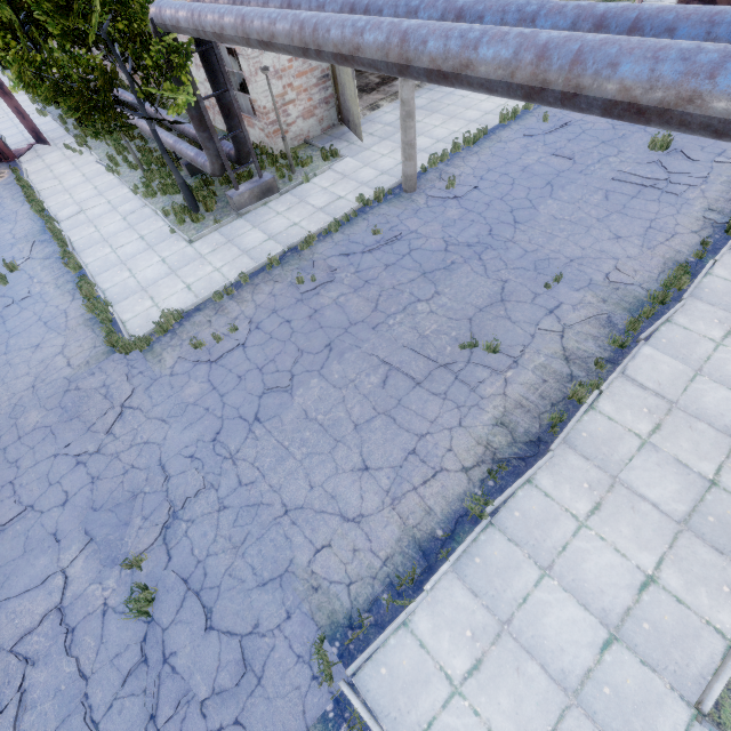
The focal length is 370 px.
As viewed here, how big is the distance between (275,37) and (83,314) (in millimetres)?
9040

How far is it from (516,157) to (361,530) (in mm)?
13263

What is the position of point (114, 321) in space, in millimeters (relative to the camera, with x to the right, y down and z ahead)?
(-7052, -1237, 10281)

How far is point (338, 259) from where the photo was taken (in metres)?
10.6

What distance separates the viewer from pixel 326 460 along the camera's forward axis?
6.96 meters

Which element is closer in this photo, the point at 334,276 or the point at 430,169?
the point at 334,276

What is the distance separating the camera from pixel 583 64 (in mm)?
3305

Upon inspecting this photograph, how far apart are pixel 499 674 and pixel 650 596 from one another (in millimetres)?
2390

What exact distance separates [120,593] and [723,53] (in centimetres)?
968

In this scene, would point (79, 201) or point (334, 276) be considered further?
point (79, 201)

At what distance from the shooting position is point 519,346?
26.0ft

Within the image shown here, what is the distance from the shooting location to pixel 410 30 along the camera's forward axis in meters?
4.43

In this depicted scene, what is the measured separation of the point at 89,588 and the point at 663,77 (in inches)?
387

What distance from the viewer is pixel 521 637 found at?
504 centimetres

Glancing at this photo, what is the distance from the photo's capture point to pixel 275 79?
547 inches

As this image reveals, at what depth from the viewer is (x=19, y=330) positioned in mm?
10594

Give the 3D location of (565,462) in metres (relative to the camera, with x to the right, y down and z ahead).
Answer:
(3.49, 1.68, 6.37)

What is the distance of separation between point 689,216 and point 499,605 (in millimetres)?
11028

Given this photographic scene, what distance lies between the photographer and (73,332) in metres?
10.1

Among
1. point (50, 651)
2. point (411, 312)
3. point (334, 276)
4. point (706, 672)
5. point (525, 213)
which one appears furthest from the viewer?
point (525, 213)

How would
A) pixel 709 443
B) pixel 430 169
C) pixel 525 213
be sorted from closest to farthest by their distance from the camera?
pixel 709 443, pixel 525 213, pixel 430 169

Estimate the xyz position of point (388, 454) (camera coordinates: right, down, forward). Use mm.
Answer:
(441, 1667, 6883)

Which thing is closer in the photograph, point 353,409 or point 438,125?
point 353,409
